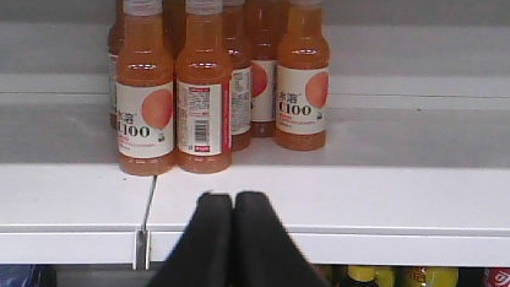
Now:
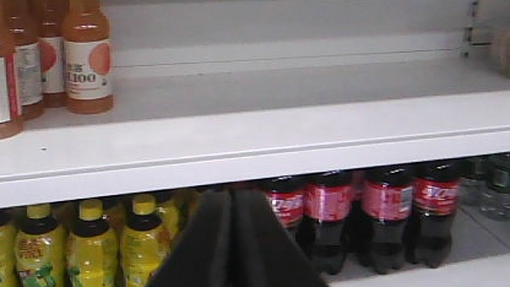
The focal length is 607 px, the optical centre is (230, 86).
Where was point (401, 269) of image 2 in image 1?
out of view
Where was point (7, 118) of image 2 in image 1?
[218, 151]
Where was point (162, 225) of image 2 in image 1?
out of view
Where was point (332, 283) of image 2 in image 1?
out of view
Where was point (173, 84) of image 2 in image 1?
[389, 119]
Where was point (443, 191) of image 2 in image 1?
out of view
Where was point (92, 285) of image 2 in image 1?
out of view
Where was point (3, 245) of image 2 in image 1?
out of view
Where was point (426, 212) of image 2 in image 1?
out of view
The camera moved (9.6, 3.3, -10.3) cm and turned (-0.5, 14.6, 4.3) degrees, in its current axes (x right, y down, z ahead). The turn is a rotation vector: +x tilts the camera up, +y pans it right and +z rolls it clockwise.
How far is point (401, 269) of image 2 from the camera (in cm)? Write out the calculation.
Same point in image 1: out of view, so can't triangulate
Depth by eye ≈ 100.5 cm
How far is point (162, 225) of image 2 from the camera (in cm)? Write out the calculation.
Same point in image 1: out of view, so can't triangulate
Depth by eye ≈ 80.7 cm
